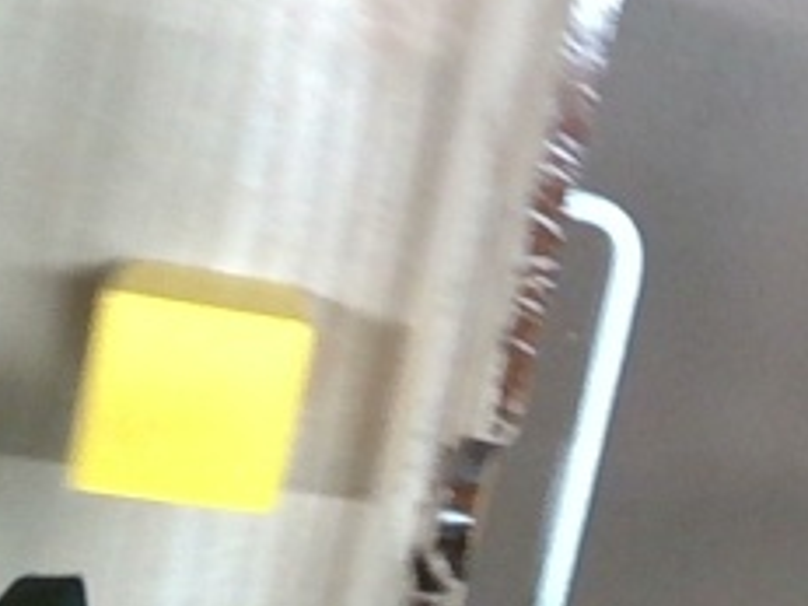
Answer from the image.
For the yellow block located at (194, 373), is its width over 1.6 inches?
yes

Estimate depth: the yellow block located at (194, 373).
~12.8 inches

